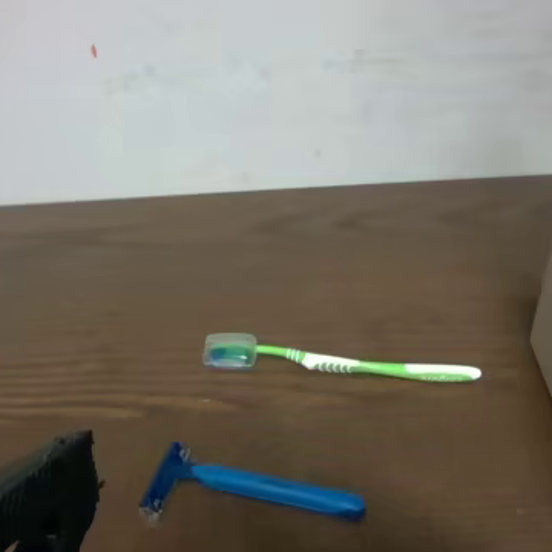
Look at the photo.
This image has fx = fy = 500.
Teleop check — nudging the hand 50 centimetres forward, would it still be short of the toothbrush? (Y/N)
N
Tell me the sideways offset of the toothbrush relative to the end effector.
Left: 6.3 centimetres
